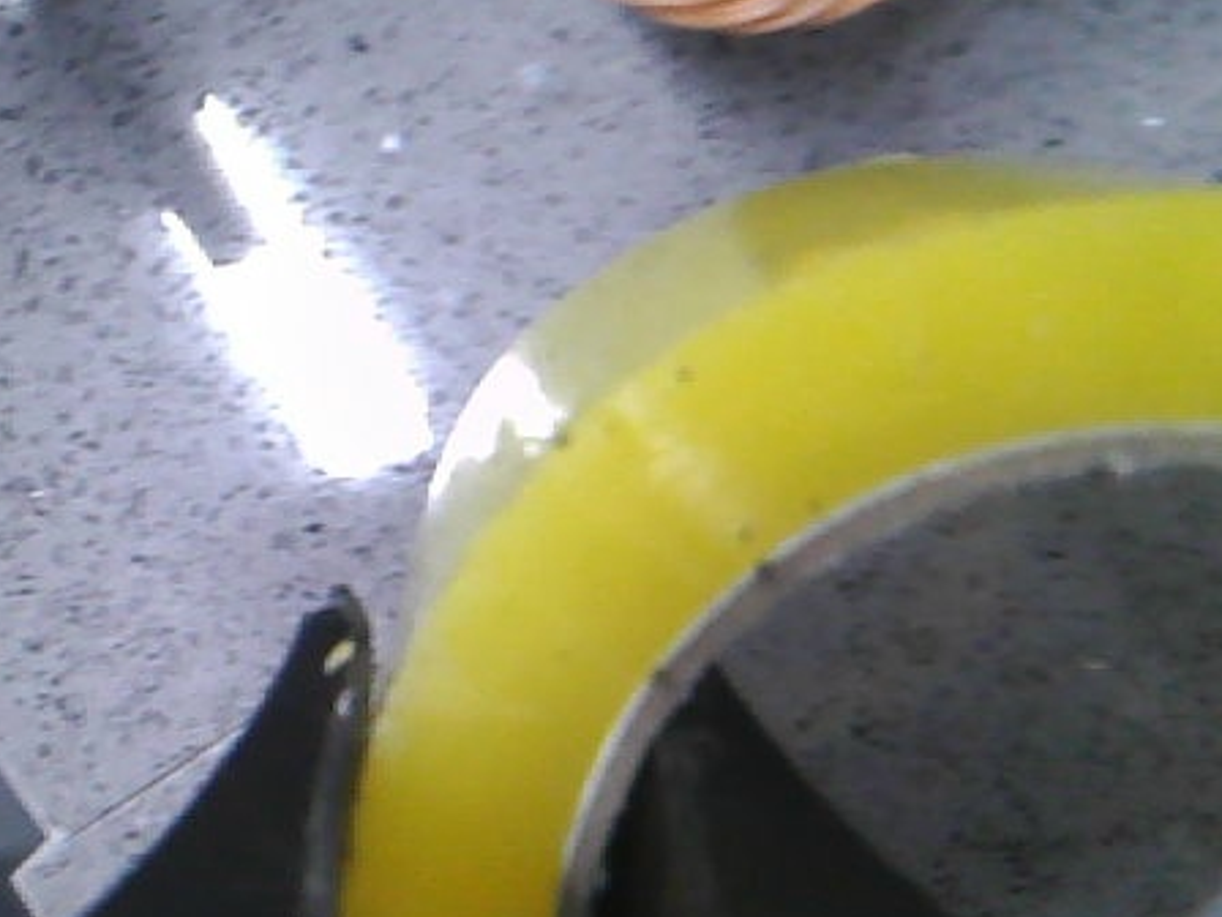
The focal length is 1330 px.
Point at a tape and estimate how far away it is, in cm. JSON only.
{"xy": [846, 331], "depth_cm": 7.7}
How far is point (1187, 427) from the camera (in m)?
0.079
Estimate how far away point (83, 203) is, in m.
0.223
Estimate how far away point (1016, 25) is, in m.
0.207
